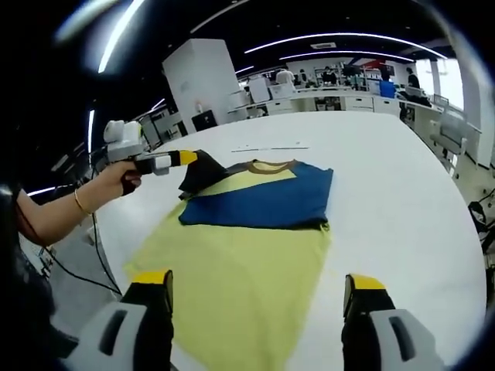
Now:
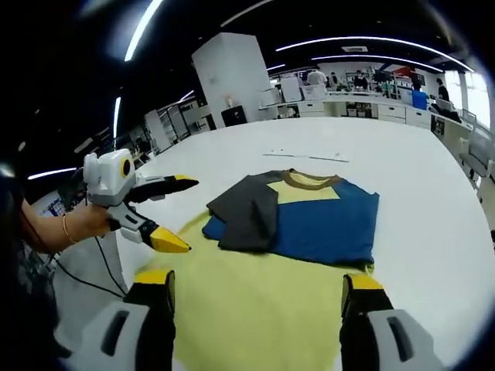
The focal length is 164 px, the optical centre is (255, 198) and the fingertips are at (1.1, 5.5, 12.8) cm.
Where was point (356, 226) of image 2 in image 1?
[310, 195]
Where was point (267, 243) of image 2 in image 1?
[236, 219]
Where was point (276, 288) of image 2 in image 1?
[246, 253]
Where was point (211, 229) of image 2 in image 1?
[186, 215]
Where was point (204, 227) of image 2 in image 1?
[180, 215]
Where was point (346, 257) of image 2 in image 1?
[303, 220]
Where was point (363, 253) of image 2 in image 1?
[317, 214]
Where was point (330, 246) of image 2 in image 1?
[289, 214]
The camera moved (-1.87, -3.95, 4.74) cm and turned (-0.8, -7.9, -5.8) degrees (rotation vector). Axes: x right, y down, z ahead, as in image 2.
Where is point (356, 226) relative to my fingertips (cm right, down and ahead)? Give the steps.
Match in image 1: (310, 195)
Lens distortion: too large to triangulate
Depth by eye ≈ 21.5 cm
Right of the camera ≈ 15.4 cm
Down from the camera ≈ 4.3 cm
From the fingertips = (right, down, depth) - fingertips = (15.4, 4.3, 21.5) - (1.1, 5.5, 12.8) = (14.3, -1.2, 8.7) cm
Between the fingers? no
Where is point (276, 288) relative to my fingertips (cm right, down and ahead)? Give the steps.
Match in image 1: (246, 253)
Lens distortion: too large to triangulate
Depth by eye ≈ 18.6 cm
Right of the camera ≈ 2.7 cm
Down from the camera ≈ 11.6 cm
From the fingertips = (right, down, depth) - fingertips = (2.7, 11.6, 18.6) - (1.1, 5.5, 12.8) = (1.6, 6.1, 5.8) cm
Between the fingers? no
